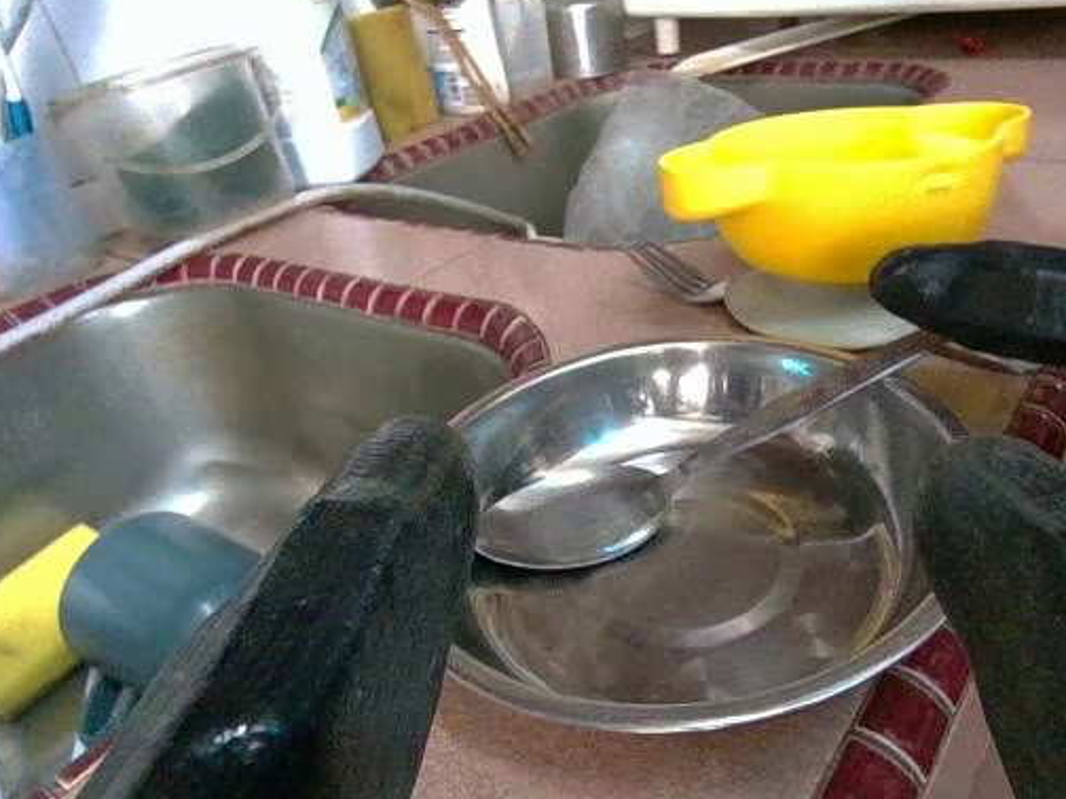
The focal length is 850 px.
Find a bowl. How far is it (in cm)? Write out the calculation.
Position in the image: (815, 193)
Endpoints: (664, 204), (997, 188)
Size in pixels = sqrt((997 - 664)**2 + (204 - 188)**2) = 333 px
True size ~ 11.6 cm
Depth = focal length * true size / size in pixels = 850 * 11.6 / 333 = 29.6 cm
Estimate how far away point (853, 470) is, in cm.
24.3
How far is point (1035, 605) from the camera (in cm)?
7.7
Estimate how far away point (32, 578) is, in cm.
45.8
